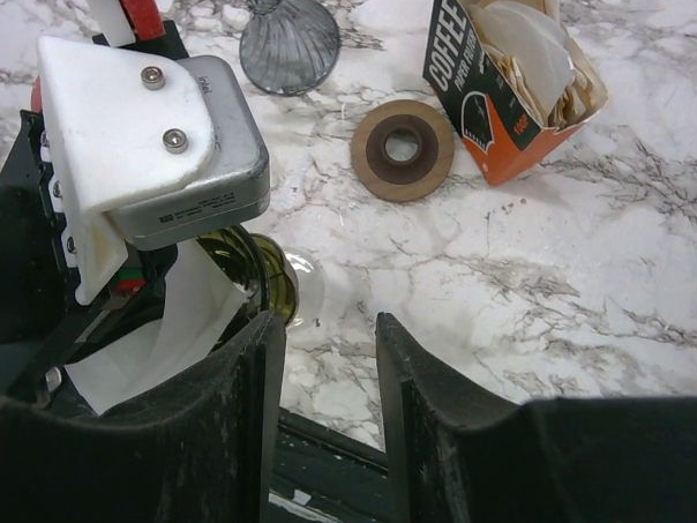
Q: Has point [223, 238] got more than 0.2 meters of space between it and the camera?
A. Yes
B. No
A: A
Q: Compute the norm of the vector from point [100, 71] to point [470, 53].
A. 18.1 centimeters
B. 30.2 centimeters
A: B
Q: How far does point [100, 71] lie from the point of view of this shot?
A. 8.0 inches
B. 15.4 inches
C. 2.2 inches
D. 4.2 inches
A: D
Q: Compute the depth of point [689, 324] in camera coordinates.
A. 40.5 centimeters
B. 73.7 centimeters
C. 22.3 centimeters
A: A
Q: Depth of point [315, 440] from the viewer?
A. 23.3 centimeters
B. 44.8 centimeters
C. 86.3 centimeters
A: B
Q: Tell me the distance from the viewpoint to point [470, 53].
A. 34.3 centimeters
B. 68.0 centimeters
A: A
